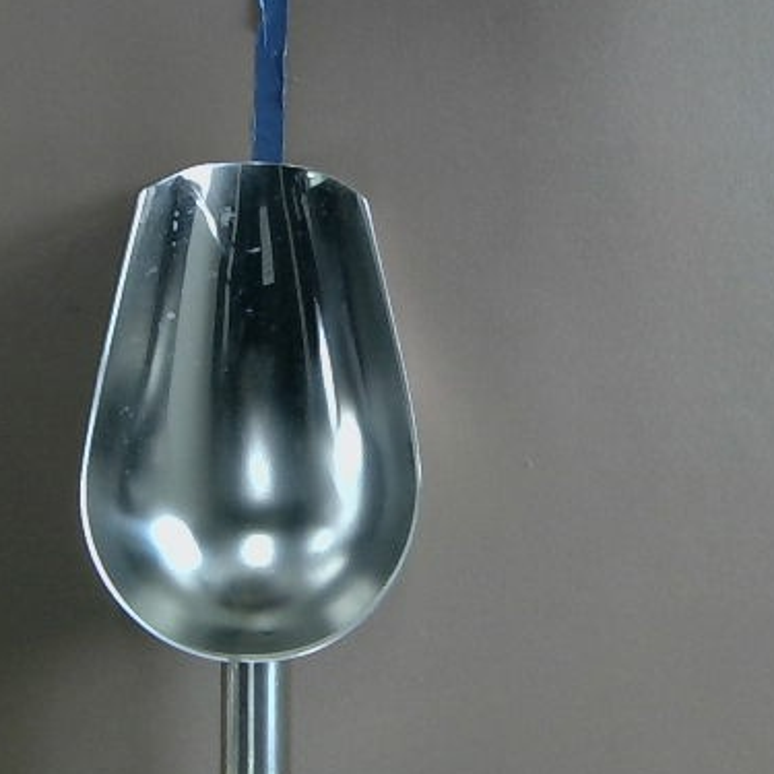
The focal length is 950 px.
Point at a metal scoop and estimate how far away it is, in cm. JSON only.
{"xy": [250, 465], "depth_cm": 28.9}
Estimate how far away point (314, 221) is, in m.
0.302
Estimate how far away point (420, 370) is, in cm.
31.5
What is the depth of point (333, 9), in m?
0.311
